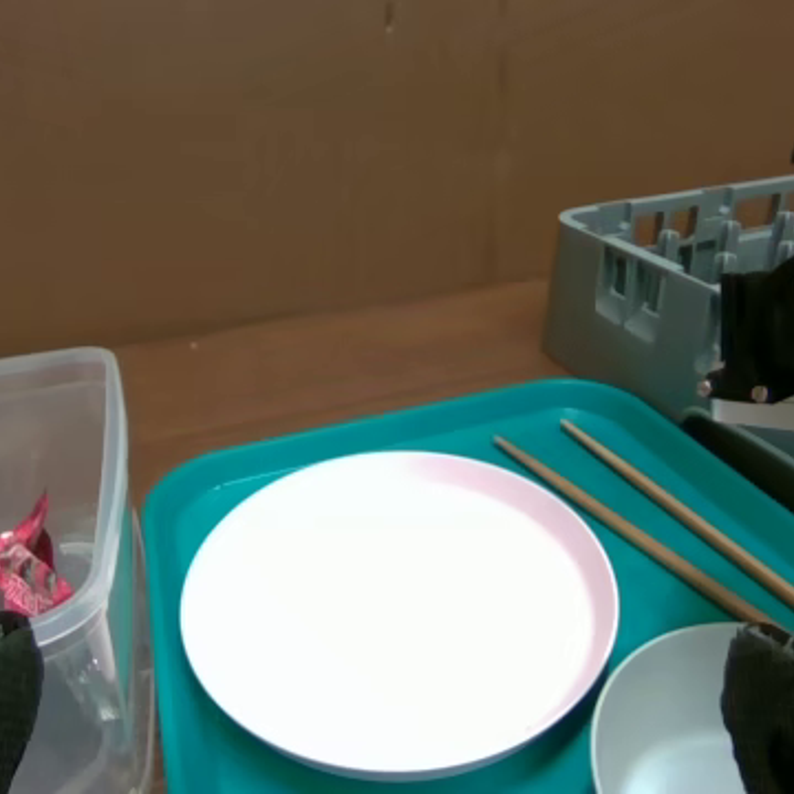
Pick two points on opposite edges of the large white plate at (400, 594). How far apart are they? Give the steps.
Physical span: about 17.8 cm
Edge pixels: (181, 616), (616, 616)
Span in pixels = 616 - 181 = 435 px
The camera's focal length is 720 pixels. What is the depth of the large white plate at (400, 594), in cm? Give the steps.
Depth = focal length * physical span / span in pixels = 720 * 17.8 / 435 = 29.5 cm
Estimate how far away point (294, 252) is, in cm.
59.7
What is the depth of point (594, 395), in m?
0.46
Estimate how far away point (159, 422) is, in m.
0.48
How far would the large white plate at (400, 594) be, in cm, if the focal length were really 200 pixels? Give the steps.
Depth = focal length * physical span / span in pixels = 200 * 17.8 / 435 = 8.2 cm
